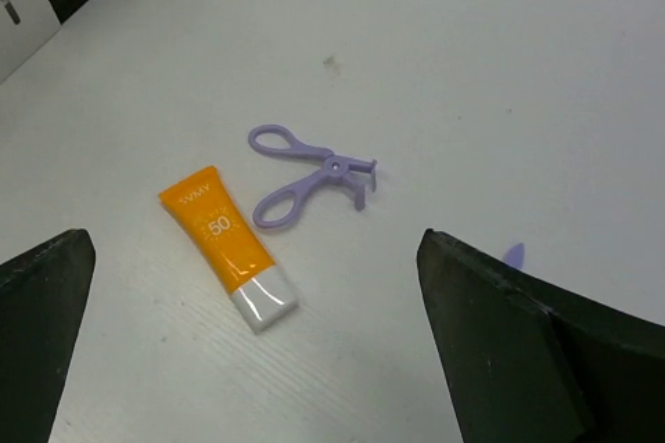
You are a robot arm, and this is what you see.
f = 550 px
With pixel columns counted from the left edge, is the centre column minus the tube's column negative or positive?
positive
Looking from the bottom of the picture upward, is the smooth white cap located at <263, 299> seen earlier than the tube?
yes
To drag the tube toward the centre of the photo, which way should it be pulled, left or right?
right
